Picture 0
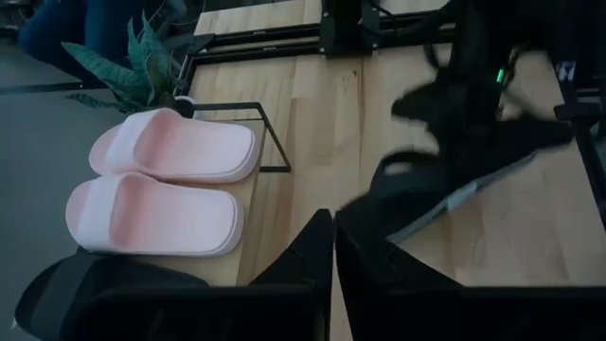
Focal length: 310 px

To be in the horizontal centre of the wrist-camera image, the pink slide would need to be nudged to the right.
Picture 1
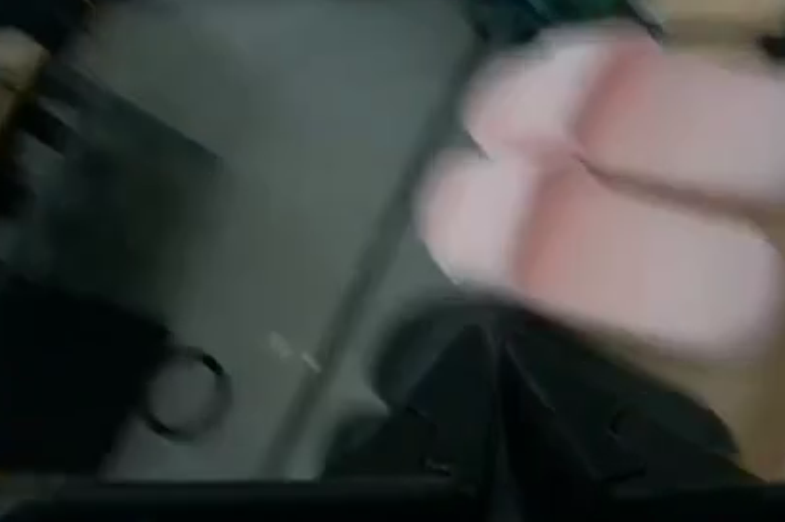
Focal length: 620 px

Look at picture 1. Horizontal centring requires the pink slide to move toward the left.
